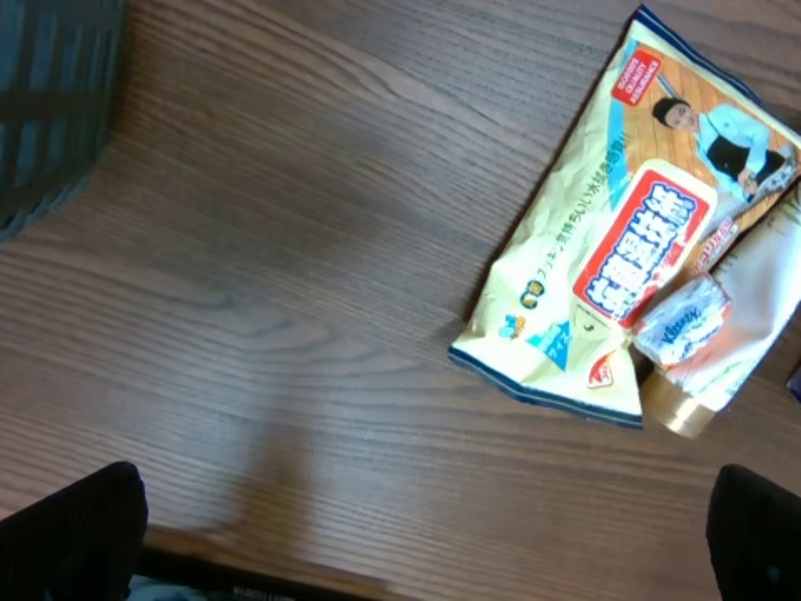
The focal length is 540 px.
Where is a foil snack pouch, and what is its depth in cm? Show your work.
Location: (678, 166)
Endpoints: (521, 399), (731, 77)
Apparent size = √((731 − 521)² + (399 − 77)²) = 384 px
Physical size ≈ 23.4 cm
Depth = focal length × physical size / apparent size = 540 × 23.4 / 384 = 32.9 cm
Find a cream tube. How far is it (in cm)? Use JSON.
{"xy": [763, 274], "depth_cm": 33.2}
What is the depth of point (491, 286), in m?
0.339
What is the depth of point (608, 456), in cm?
40.8
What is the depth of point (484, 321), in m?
0.340
